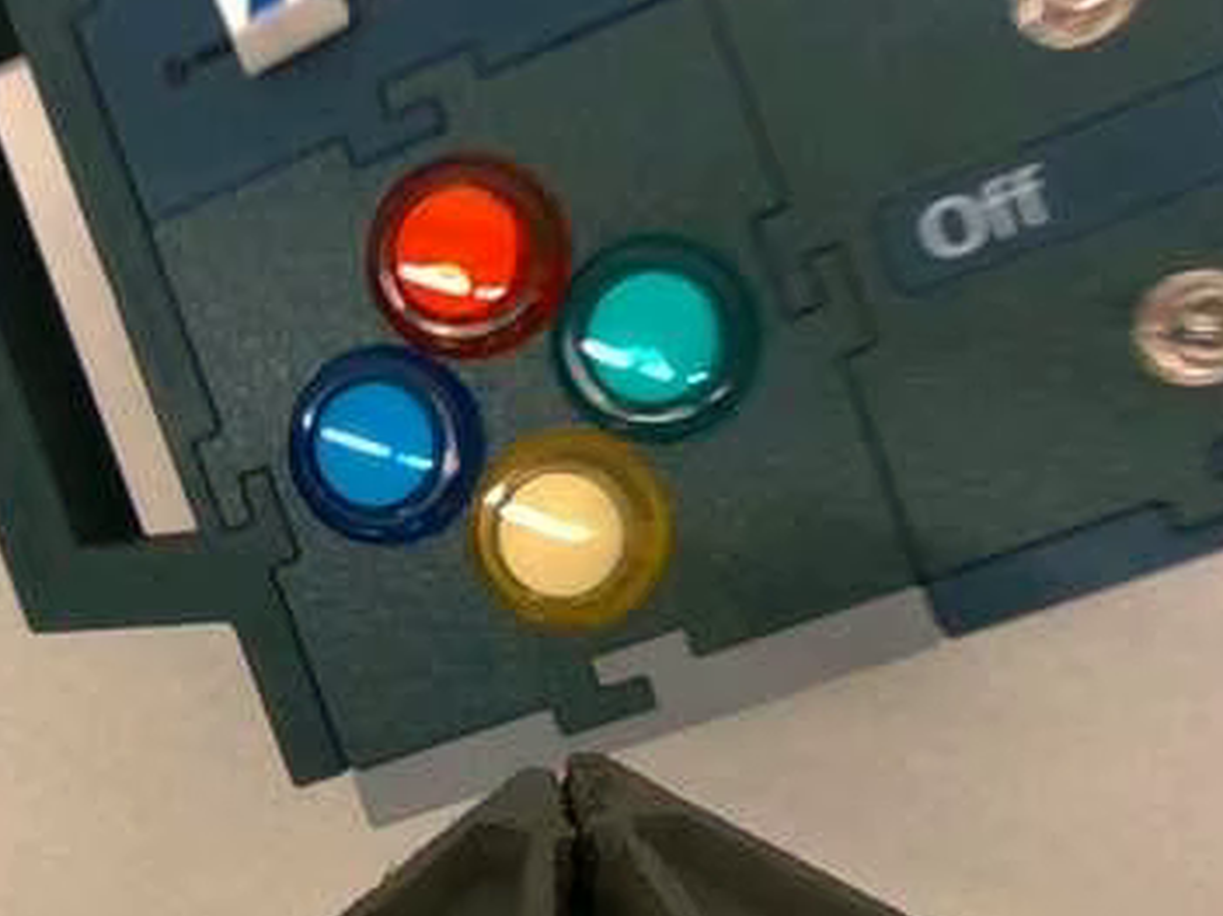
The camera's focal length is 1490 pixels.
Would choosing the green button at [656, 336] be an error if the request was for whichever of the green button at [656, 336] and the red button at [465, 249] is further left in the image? yes
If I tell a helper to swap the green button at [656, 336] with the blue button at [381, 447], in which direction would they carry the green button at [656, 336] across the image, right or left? left
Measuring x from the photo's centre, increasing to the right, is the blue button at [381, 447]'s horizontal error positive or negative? negative
